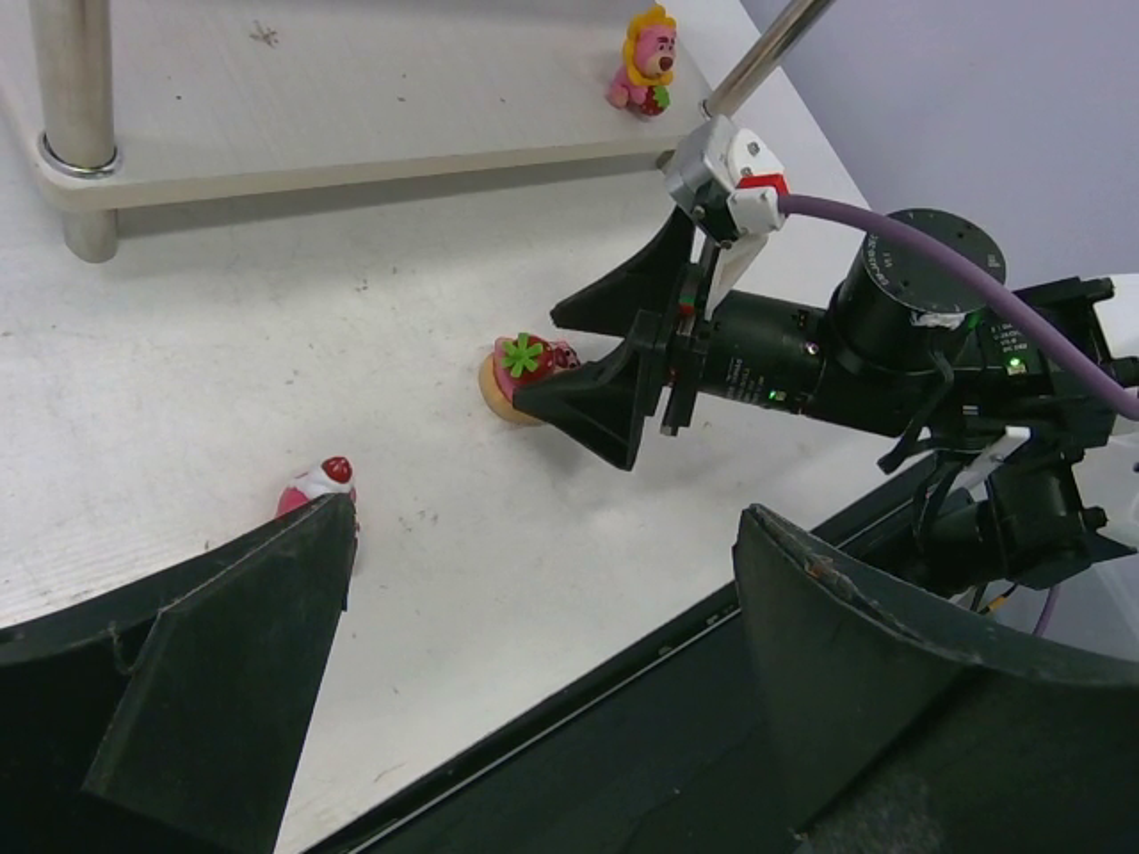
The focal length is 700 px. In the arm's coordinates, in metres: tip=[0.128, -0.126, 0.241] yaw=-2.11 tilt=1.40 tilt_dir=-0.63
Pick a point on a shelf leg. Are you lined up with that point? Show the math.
Shelf leg: pixel (72, 100)
Going straight down, the gripper lands at: (318, 670)
Gap right in the picture ≈ -0.149 m
Gap up in the picture ≈ 0.186 m
Picture right, in the arm's axes = (cos(yaw), sin(yaw)) = (cos(-2.11), sin(-2.11)) = (-0.513, -0.858)
Picture up, in the arm's axes = (-sin(yaw), cos(yaw)) = (0.858, -0.513)
Move = gap right * picture right + gap up * picture up = -0.149 * (-0.513, -0.858) + 0.186 * (0.858, -0.513) = (0.236, 0.032) m
New position = tip + move = (0.128, -0.126) + (0.236, 0.032) = (0.364, -0.094) m
Distance to move = sqrt(0.236^2 + 0.032^2) = 0.238 m
Lined up (within 0.02 m)? 0.238 >= 0.02, so no
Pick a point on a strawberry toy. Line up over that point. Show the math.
Strawberry toy: pixel (525, 369)
Going straight down, the gripper lands at: (318, 670)
Gap right in the picture ≈ 0.078 m
Gap up in the picture ≈ 0.169 m
Picture right, in the arm's axes = (cos(yaw), sin(yaw)) = (cos(-2.11), sin(-2.11)) = (-0.513, -0.858)
Picture up, in the arm's axes = (-sin(yaw), cos(yaw)) = (0.858, -0.513)
Move = gap right * picture right + gap up * picture up = 0.078 * (-0.513, -0.858) + 0.169 * (0.858, -0.513) = (0.105, -0.154) m
New position = tip + move = (0.128, -0.126) + (0.105, -0.154) = (0.233, -0.280) m
Distance to move = sqrt(0.105^2 + (-0.154)^2) = 0.186 m
Lined up before moving (within 0.02 m)? 0.186 >= 0.02, so no
